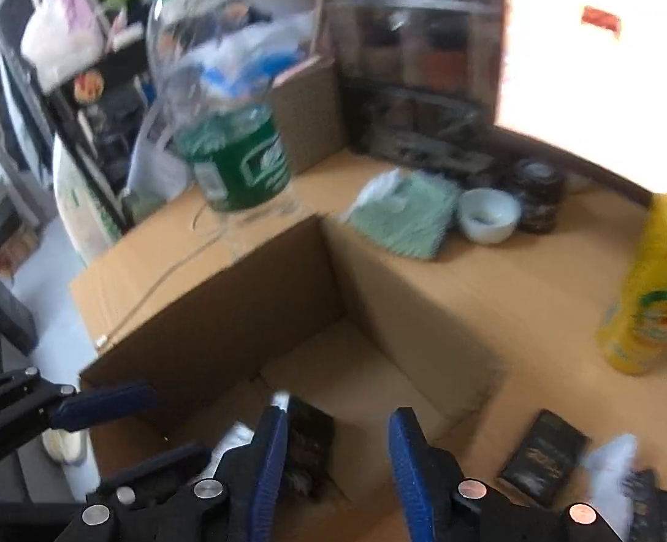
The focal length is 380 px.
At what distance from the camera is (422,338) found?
9.90 inches

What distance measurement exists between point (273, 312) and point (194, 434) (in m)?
0.130

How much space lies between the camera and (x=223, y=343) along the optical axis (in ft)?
0.941

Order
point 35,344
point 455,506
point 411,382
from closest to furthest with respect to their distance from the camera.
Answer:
point 455,506, point 411,382, point 35,344

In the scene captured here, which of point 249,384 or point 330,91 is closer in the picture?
point 249,384

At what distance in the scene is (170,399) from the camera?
0.921ft

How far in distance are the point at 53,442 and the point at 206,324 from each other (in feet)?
5.292

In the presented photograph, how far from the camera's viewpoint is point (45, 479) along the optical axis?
1.006 m

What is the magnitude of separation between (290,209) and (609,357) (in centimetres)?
34.2

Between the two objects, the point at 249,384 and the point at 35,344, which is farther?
the point at 35,344

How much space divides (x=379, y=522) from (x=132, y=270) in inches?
18.43

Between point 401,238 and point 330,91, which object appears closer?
point 401,238

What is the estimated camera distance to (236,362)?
1.001 feet

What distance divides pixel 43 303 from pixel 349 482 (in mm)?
2683

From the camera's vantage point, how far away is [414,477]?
0.077m

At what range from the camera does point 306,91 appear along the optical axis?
51.0 centimetres

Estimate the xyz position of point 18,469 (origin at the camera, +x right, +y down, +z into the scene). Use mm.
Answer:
(-1207, 684, 897)

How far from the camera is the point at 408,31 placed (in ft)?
1.341

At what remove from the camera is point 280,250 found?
275 mm

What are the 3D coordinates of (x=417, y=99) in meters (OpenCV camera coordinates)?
(0.113, -0.238, 0.467)

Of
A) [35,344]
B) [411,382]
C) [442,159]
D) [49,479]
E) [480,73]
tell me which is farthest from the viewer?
[35,344]

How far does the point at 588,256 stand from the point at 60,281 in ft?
9.327

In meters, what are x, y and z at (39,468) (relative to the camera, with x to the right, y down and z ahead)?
(-1.212, 0.740, 1.022)
